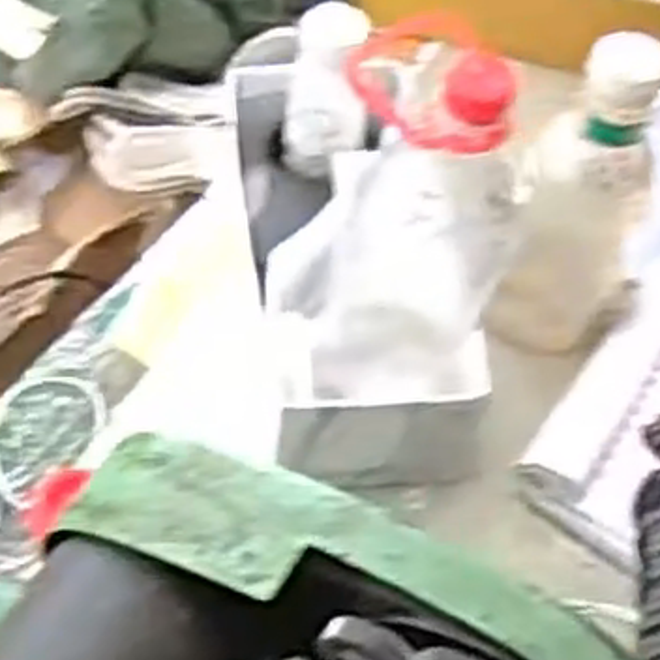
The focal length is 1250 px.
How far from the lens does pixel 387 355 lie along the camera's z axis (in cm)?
71.4

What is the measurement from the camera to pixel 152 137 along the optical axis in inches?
48.77

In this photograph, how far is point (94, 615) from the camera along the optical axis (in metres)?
0.480

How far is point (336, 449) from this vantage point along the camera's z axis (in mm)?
709

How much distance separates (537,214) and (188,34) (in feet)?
1.976

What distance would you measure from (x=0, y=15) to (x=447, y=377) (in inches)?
36.44

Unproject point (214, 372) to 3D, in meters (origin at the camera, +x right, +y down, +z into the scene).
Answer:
(-0.072, 0.026, 0.775)

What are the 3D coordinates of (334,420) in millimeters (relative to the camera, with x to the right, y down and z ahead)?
(2, 50, 695)

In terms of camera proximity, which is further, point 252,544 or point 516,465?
point 516,465

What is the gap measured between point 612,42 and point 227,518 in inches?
13.74

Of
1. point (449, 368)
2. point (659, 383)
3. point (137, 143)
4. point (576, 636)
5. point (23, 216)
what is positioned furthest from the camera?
point (23, 216)

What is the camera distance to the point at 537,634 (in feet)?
1.464

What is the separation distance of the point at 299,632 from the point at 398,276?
0.933 ft

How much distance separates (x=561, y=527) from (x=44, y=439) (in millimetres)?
312

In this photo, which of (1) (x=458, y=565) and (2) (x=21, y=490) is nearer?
(1) (x=458, y=565)

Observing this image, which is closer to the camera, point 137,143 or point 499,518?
point 499,518

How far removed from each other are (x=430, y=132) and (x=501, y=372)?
28.4 centimetres

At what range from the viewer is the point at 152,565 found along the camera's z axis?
0.487 m

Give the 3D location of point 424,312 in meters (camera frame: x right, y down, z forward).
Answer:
(0.053, -0.010, 0.702)

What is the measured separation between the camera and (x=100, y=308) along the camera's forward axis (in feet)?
2.680

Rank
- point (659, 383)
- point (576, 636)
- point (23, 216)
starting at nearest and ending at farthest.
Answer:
point (576, 636), point (659, 383), point (23, 216)

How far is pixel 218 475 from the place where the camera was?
1.653 feet

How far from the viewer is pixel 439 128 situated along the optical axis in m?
0.538
